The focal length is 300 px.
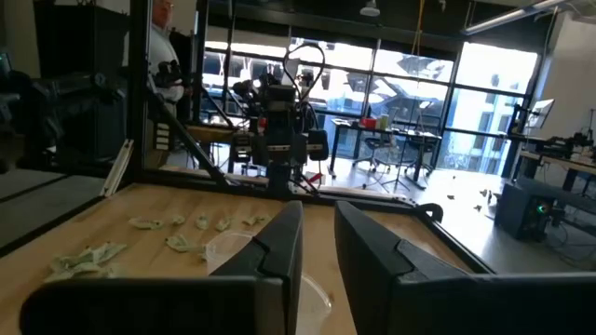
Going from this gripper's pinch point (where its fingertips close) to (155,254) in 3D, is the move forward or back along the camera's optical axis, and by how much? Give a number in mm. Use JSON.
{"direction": "forward", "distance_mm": 348}

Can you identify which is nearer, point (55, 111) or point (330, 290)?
point (330, 290)

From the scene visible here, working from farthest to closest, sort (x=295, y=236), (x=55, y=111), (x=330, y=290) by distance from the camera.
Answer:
(x=55, y=111) > (x=330, y=290) > (x=295, y=236)

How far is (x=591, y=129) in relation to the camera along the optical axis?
134.05 inches

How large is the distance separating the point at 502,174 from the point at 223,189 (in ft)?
16.772

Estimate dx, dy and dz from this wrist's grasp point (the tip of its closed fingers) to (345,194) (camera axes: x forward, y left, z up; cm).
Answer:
(72.5, -12.7, -5.6)

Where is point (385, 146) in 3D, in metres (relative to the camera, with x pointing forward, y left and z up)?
(4.594, -1.353, 0.306)

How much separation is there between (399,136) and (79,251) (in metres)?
4.477

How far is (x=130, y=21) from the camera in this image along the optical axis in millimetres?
682

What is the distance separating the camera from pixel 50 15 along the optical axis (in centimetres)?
332.0

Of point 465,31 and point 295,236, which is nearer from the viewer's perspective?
point 295,236

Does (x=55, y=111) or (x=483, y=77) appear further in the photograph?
(x=483, y=77)

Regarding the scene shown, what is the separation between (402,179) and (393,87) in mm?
1403

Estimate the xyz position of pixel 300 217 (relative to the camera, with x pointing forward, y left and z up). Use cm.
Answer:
(9.0, -0.1, -1.5)

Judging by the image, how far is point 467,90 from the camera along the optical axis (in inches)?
181.55

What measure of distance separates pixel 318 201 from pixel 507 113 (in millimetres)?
5089

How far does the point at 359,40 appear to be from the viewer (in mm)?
4564

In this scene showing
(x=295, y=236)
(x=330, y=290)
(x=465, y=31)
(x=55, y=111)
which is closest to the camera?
(x=295, y=236)

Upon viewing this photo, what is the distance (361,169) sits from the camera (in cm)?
467.1

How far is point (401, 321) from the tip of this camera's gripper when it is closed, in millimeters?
53

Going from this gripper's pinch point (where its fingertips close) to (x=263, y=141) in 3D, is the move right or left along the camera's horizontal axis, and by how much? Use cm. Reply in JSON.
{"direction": "left", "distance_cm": 7.5}

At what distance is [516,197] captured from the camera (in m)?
3.136

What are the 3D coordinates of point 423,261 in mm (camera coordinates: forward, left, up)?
(65, -27, -20)

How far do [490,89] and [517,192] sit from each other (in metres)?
2.149

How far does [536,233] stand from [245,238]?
363.2 centimetres

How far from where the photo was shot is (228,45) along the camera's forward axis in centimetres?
457.8

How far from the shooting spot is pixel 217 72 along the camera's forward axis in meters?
4.664
